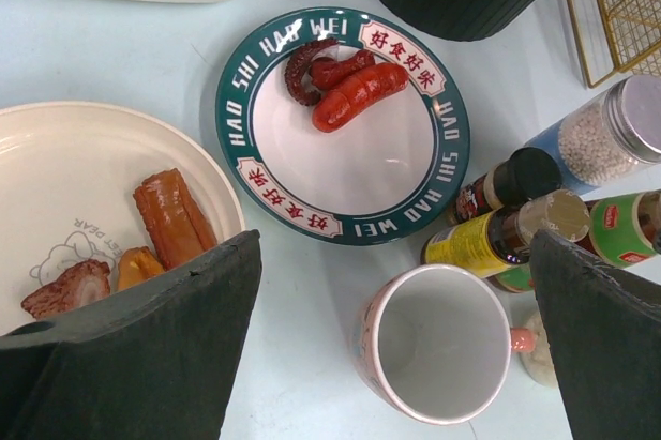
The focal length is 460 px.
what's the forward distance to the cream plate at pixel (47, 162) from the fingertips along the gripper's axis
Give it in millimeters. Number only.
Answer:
115
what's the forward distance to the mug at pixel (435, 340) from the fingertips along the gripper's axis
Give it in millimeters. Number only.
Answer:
37
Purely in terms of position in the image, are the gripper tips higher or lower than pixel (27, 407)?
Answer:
higher
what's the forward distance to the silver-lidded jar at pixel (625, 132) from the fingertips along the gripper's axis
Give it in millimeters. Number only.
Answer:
123
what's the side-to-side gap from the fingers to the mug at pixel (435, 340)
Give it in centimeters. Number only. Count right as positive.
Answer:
2.6
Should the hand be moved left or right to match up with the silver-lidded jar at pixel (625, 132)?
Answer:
right
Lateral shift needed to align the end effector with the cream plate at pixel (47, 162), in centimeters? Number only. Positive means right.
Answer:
-22.1
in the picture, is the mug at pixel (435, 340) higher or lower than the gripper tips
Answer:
lower
